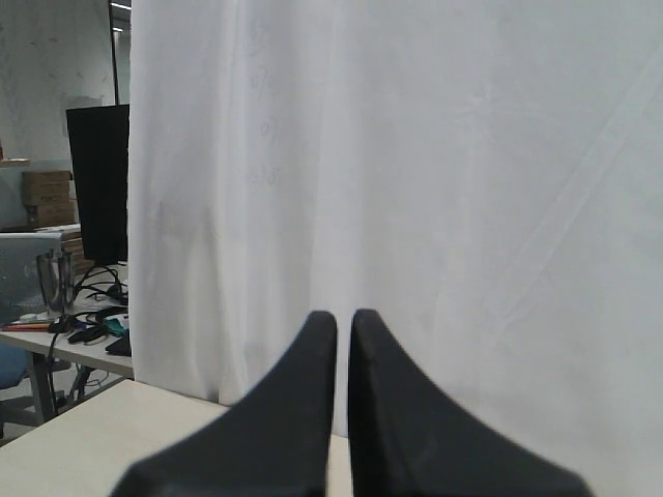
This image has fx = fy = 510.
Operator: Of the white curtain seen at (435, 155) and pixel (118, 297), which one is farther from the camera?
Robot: pixel (118, 297)
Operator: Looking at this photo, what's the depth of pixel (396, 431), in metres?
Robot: 0.068
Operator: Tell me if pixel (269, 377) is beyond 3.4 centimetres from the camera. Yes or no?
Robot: yes
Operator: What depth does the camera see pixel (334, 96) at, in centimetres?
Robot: 71.5
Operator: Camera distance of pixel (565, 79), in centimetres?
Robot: 58.1
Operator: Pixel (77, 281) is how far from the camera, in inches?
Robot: 61.1
